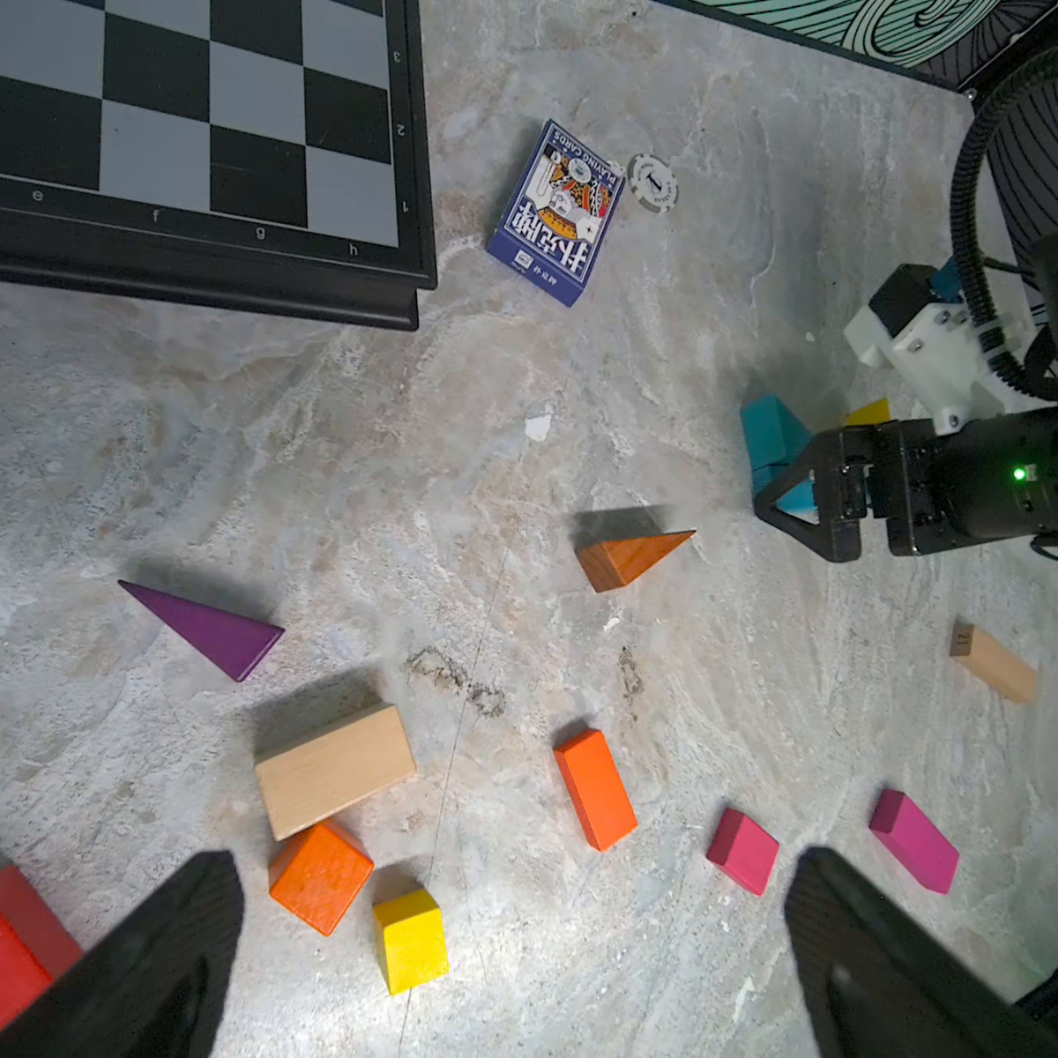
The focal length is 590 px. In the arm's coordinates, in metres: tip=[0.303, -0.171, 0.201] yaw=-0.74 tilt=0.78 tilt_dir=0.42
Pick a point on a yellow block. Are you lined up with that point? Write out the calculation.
Yellow block: pixel (410, 940)
Where the gripper would land if lowered vertically: (361, 762)
Gap right in the picture ≈ 0.024 m
Gap up in the picture ≈ -0.066 m
Picture right, in the arm's axes = (cos(yaw), sin(yaw)) = (cos(-0.74), sin(-0.74)) = (0.738, -0.674)
Picture up, in the arm's axes = (-sin(yaw), cos(yaw)) = (0.674, 0.738)
Move = gap right * picture right + gap up * picture up = 0.024 * (0.738, -0.674) + (-0.066) * (0.674, 0.738) = (-0.027, -0.065) m
New position = tip + move = (0.303, -0.171) + (-0.027, -0.065) = (0.276, -0.236) m
Distance to move = sqrt((-0.027)^2 + (-0.065)^2) = 0.070 m
Lined up (within 0.02 m)? 0.070 >= 0.02, so no
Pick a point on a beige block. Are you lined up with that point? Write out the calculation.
Beige block: pixel (334, 769)
Where the gripper would land if lowered vertically: (361, 762)
Gap right in the picture ≈ -0.010 m
Gap up in the picture ≈ -0.002 m
Picture right, in the arm's axes = (cos(yaw), sin(yaw)) = (cos(-0.74), sin(-0.74)) = (0.738, -0.674)
Picture up, in the arm's axes = (-sin(yaw), cos(yaw)) = (0.674, 0.738)
Move = gap right * picture right + gap up * picture up = -0.010 * (0.738, -0.674) + (-0.002) * (0.674, 0.738) = (-0.009, 0.005) m
New position = tip + move = (0.303, -0.171) + (-0.009, 0.005) = (0.294, -0.166) m
Distance to move = sqrt((-0.009)^2 + 0.005^2) = 0.010 m
Lined up (within 0.02 m)? 0.010 < 0.02, so yes
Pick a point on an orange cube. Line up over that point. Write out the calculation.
Orange cube: pixel (320, 877)
Where the gripper would land if lowered vertically: (361, 762)
Gap right in the picture ≈ -0.014 m
Gap up in the picture ≈ -0.040 m
Picture right, in the arm's axes = (cos(yaw), sin(yaw)) = (cos(-0.74), sin(-0.74)) = (0.738, -0.674)
Picture up, in the arm's axes = (-sin(yaw), cos(yaw)) = (0.674, 0.738)
Move = gap right * picture right + gap up * picture up = -0.014 * (0.738, -0.674) + (-0.040) * (0.674, 0.738) = (-0.037, -0.020) m
New position = tip + move = (0.303, -0.171) + (-0.037, -0.020) = (0.266, -0.191) m
Distance to move = sqrt((-0.037)^2 + (-0.020)^2) = 0.042 m
Lined up before the move (within 0.02 m)? 0.042 >= 0.02, so no
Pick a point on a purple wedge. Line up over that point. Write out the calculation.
Purple wedge: pixel (209, 628)
Where the gripper would land if lowered vertically: (361, 762)
Gap right in the picture ≈ -0.061 m
Gap up in the picture ≈ 0.049 m
Picture right, in the arm's axes = (cos(yaw), sin(yaw)) = (cos(-0.74), sin(-0.74)) = (0.738, -0.674)
Picture up, in the arm's axes = (-sin(yaw), cos(yaw)) = (0.674, 0.738)
Move = gap right * picture right + gap up * picture up = -0.061 * (0.738, -0.674) + 0.049 * (0.674, 0.738) = (-0.012, 0.077) m
New position = tip + move = (0.303, -0.171) + (-0.012, 0.077) = (0.291, -0.094) m
Distance to move = sqrt((-0.012)^2 + 0.077^2) = 0.078 m
Lined up before the move (within 0.02 m)? 0.078 >= 0.02, so no
